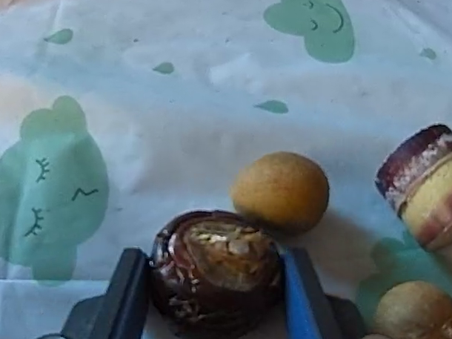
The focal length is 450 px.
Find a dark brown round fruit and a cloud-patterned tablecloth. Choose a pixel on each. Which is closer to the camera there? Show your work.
Dark brown round fruit: at (216, 274), depth ≈ 10.7 cm
Cloud-patterned tablecloth: at (190, 33), depth ≈ 20.4 cm
Compare the depths: 10.7 < 20.4
Closer to the camera: dark brown round fruit
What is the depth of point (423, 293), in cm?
10.4
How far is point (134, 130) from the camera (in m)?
0.16
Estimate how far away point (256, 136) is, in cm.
16.4
